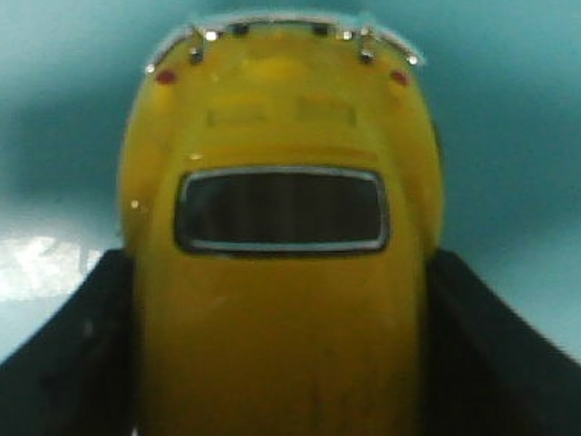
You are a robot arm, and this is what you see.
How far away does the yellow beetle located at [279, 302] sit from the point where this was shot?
9.2cm
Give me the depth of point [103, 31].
13.0cm
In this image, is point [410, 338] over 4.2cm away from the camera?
yes
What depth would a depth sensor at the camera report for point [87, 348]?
8.5cm
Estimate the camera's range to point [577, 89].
13.6cm
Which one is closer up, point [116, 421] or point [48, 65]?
point [116, 421]
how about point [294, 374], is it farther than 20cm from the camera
no
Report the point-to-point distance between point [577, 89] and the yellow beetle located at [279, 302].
7.7cm
